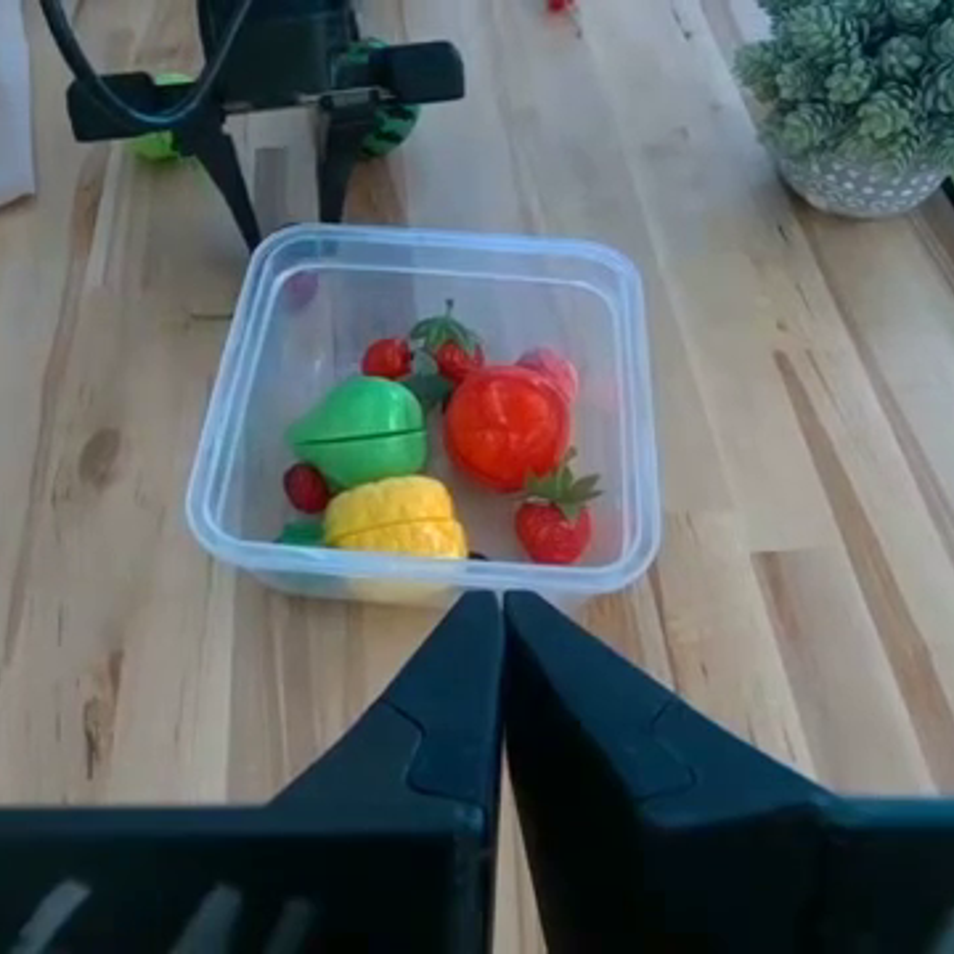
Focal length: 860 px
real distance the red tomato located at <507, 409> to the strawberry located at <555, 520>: 50 mm
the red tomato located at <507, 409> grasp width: 53 mm
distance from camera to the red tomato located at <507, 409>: 362 mm
